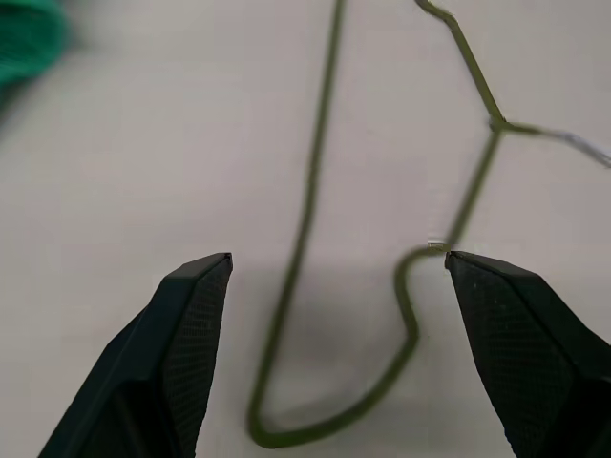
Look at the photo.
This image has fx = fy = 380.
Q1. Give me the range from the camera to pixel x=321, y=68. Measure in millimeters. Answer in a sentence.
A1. From the viewpoint of this photo, pixel x=321, y=68 is 167 millimeters away.

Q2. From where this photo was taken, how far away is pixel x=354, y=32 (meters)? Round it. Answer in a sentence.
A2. Pixel x=354, y=32 has a depth from the camera of 0.18 meters.

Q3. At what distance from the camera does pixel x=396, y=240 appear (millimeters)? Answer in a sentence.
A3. From where the picture was taken, pixel x=396, y=240 is about 133 millimeters away.

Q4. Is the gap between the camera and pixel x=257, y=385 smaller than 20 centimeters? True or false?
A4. True.

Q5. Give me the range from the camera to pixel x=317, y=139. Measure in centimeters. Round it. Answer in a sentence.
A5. The estimated depth of pixel x=317, y=139 from the camera is 15 centimeters.

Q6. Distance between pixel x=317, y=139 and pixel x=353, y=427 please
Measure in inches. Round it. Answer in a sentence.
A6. distance from pixel x=317, y=139 to pixel x=353, y=427 is roughly 4 inches

